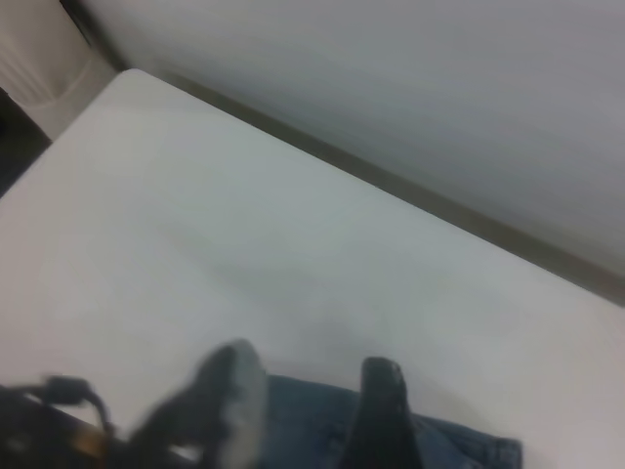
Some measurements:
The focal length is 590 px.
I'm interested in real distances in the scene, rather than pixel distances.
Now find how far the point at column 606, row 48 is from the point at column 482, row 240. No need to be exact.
23 centimetres
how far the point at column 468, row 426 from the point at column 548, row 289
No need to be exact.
14 centimetres
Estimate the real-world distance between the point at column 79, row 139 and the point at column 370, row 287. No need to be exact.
47 centimetres
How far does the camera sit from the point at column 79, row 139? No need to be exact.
80 centimetres
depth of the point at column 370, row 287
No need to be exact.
57 centimetres
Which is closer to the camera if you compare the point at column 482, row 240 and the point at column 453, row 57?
The point at column 453, row 57
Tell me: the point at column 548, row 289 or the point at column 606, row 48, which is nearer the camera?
The point at column 606, row 48
